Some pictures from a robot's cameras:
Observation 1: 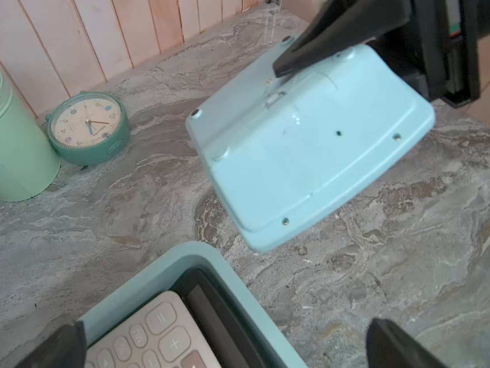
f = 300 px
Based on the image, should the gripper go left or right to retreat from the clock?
right

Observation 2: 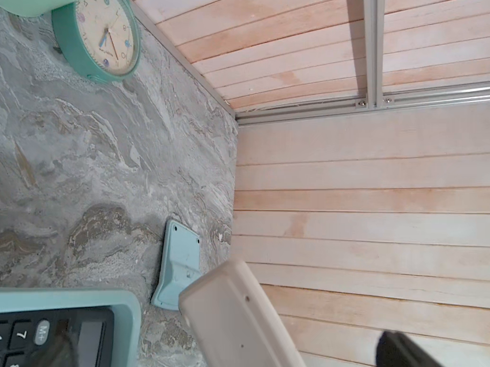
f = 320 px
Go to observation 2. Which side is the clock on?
left

